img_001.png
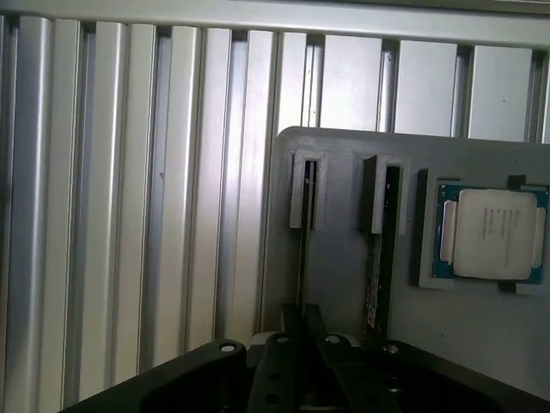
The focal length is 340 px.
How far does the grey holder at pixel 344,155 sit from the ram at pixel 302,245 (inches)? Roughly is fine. ~2 in
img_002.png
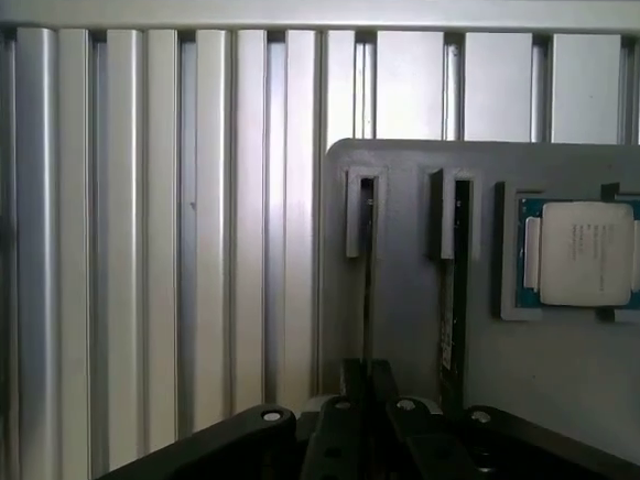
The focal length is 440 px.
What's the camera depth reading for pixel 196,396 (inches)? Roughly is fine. ~8 in
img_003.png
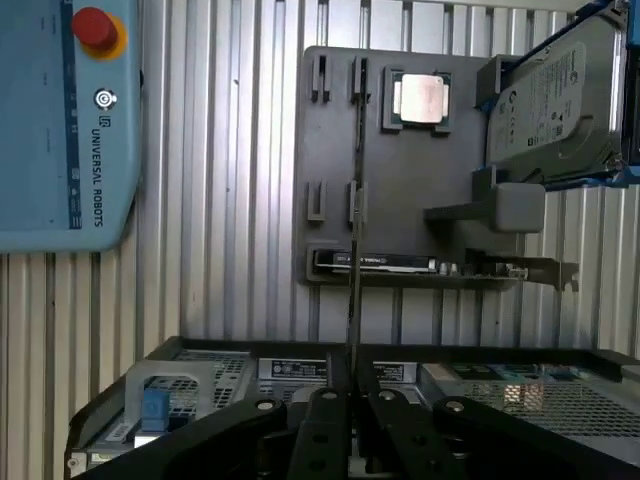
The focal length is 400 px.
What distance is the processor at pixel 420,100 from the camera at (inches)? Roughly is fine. ~14 in
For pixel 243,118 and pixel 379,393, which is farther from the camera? pixel 243,118
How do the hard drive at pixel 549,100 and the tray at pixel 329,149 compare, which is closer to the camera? the hard drive
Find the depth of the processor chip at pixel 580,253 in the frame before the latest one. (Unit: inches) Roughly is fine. ~7 in
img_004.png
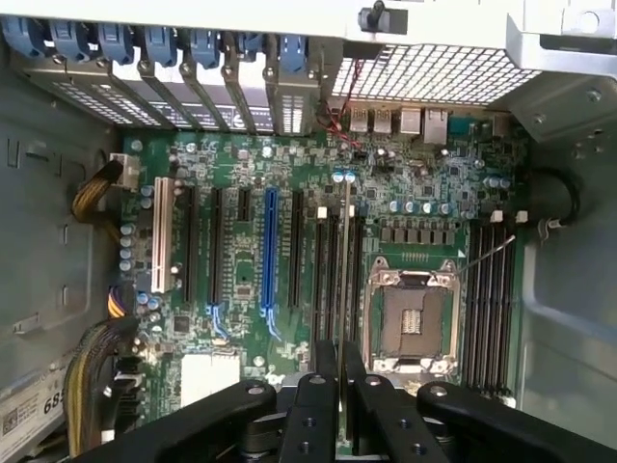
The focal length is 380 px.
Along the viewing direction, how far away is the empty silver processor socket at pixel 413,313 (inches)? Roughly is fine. ~12 in
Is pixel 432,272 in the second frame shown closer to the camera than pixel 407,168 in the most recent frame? yes
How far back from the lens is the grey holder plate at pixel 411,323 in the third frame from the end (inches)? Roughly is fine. ~7 in
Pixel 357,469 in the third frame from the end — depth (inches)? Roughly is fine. ~3 in
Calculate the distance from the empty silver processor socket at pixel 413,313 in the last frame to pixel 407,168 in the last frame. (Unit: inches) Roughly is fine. ~5 in
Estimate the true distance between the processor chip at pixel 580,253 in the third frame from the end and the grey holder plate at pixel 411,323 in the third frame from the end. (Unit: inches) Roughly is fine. ~3 in
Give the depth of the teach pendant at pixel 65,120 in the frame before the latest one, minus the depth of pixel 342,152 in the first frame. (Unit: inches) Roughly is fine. 6 in
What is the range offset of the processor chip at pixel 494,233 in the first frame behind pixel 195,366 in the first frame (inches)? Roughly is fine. ~3 in
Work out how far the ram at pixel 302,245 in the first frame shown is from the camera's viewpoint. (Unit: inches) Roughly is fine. ~7 in
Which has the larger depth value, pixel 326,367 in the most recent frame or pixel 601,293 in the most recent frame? pixel 601,293 in the most recent frame
